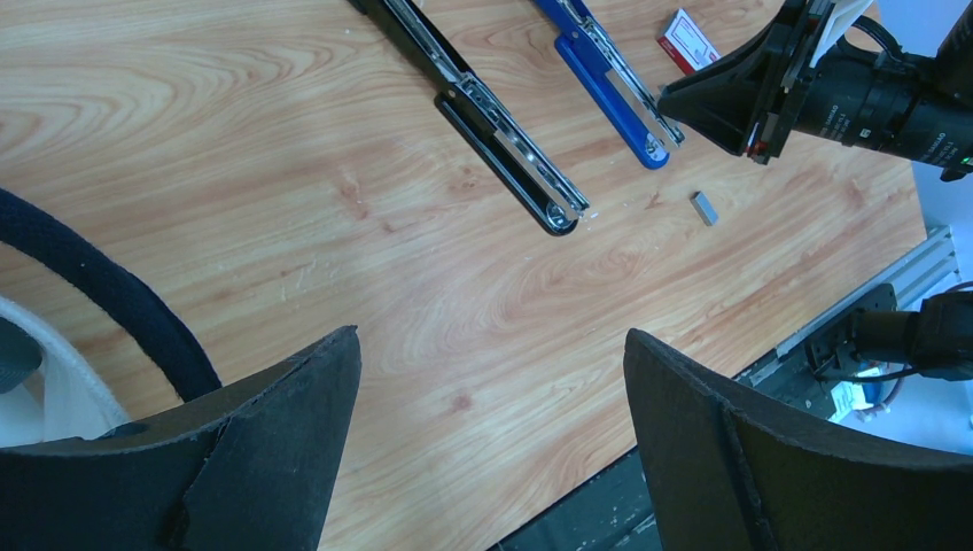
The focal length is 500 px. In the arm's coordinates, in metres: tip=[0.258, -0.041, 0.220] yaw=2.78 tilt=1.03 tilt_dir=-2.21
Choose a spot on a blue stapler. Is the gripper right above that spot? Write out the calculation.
Blue stapler: pixel (589, 52)
Where the gripper would land: (359, 325)
Gap right in the picture ≈ 0.178 m
Gap up in the picture ≈ 0.232 m
Picture right, in the arm's axes = (cos(yaw), sin(yaw)) = (cos(2.78), sin(2.78)) = (-0.935, 0.354)
Picture up, in the arm's axes = (-sin(yaw), cos(yaw)) = (-0.354, -0.935)
Move = gap right × picture right + gap up × picture up = 0.178 × (-0.935, 0.354) + 0.232 × (-0.354, -0.935) = (-0.249, -0.154) m
New position = tip + move = (0.258, -0.041) + (-0.249, -0.154) = (0.009, -0.195) m
Distance to move = √((-0.249)² + (-0.154)²) = 0.293 m
Lined up (within 0.02 m)? 0.293 ≥ 0.02, so no
